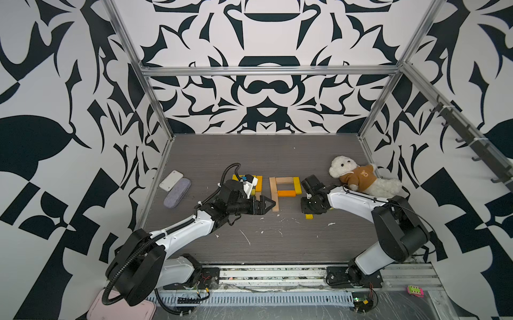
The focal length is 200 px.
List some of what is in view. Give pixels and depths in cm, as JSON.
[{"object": "aluminium front rail", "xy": [426, 275], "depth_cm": 78.1}, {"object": "pink green small gadget", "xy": [415, 290], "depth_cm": 70.8}, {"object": "purple grey pouch", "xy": [174, 197], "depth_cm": 93.4}, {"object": "white small device", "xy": [168, 183], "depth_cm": 98.6}]
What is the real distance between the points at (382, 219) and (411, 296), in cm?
51.1
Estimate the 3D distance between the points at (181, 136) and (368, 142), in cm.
115.6
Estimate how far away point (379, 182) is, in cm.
95.8
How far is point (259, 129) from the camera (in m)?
1.253
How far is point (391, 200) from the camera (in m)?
0.501
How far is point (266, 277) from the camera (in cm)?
77.0
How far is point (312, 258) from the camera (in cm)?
80.7
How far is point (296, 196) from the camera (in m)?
0.967
